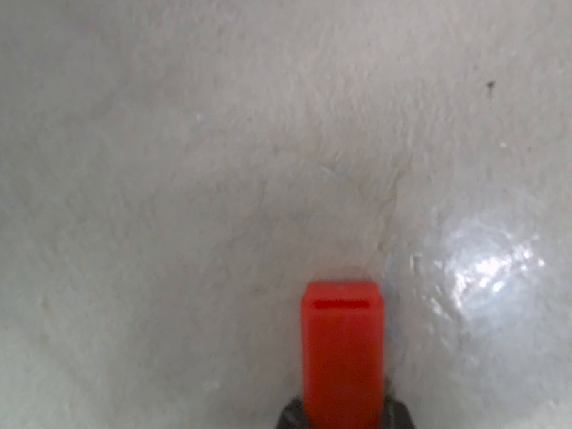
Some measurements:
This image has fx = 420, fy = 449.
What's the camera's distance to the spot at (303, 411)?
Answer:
around 9.0 centimetres
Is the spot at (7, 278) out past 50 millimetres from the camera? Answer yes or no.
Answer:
yes
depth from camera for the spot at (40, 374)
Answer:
around 9.8 centimetres
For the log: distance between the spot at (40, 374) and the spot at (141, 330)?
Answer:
around 2.4 centimetres
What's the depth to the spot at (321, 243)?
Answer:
around 8.2 centimetres
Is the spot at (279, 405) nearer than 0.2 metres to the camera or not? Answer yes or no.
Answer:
yes
